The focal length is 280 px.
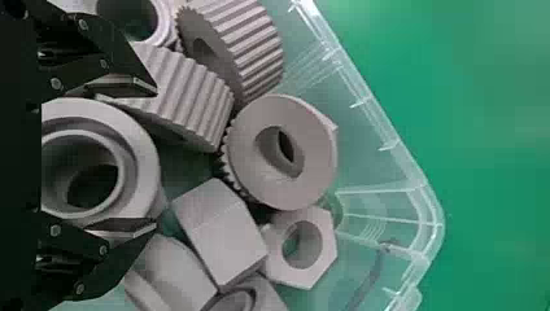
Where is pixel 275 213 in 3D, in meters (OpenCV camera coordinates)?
(-0.001, 0.057, 0.288)

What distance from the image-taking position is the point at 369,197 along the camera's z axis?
1.028ft

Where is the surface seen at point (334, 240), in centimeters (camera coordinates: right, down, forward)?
(6.4, 9.1, 31.0)

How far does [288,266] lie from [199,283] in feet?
0.319

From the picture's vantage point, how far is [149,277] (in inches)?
8.16

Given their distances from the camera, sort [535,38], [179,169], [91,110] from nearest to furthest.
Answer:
[91,110] < [179,169] < [535,38]

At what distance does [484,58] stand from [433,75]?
6.53 inches

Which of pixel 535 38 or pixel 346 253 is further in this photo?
pixel 535 38

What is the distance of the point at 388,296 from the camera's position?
0.233 m

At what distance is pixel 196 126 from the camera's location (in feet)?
0.693

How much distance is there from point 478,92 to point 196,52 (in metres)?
0.542

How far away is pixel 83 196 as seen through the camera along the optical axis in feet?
0.815

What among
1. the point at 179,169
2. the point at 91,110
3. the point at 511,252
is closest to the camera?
the point at 91,110

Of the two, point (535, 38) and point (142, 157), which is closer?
point (142, 157)

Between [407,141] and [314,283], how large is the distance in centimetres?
28.2

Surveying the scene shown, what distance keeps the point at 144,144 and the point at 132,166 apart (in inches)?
0.70

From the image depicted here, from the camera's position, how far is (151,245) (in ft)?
0.749

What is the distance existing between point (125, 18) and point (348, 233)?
1.111 feet

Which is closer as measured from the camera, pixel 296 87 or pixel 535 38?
pixel 296 87

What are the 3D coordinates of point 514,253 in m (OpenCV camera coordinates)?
(0.456, 0.183, 0.530)

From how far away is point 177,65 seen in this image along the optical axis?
0.202 metres

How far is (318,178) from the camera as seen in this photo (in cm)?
22.5

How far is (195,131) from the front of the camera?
0.697 ft
